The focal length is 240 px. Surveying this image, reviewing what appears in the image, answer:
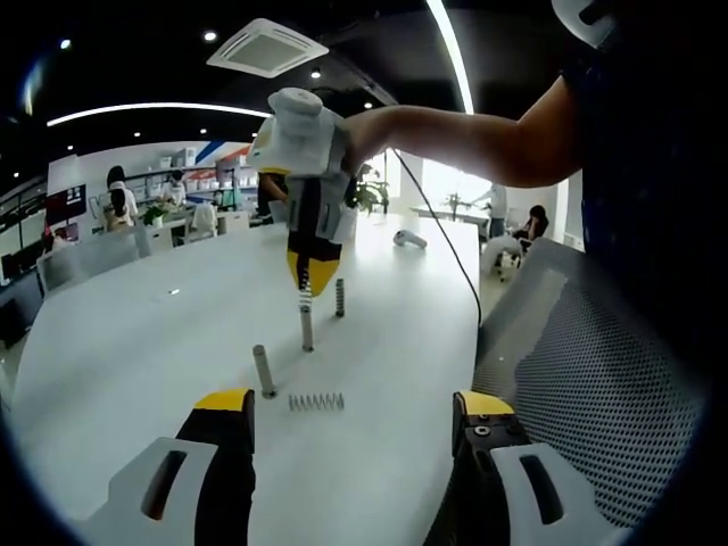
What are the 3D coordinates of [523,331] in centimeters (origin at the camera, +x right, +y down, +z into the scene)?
(19.5, 6.0, 23.6)

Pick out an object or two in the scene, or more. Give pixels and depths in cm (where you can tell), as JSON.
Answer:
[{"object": "loose spring", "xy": [315, 400], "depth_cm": 21.3}, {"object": "grey mesh chair", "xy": [592, 364]}]

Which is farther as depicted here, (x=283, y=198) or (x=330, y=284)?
(x=283, y=198)

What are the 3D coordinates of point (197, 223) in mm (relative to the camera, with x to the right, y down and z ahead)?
(-1910, -681, 2296)

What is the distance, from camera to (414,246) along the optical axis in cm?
87.7

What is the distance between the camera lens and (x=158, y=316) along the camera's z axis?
12.96 inches

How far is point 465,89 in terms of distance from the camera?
8.333 ft

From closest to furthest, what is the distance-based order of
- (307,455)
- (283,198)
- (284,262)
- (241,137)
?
(307,455), (284,262), (283,198), (241,137)

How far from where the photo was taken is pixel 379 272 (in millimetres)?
584

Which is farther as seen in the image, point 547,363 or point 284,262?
point 284,262

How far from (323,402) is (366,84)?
4.477m

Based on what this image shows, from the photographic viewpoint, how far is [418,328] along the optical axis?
34.6 centimetres

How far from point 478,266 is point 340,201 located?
1.859ft

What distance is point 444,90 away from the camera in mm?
3076

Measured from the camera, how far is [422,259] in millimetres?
697

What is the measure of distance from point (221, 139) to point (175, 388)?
5.704 metres

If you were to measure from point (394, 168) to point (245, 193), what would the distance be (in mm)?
3047

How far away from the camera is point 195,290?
44.9 centimetres
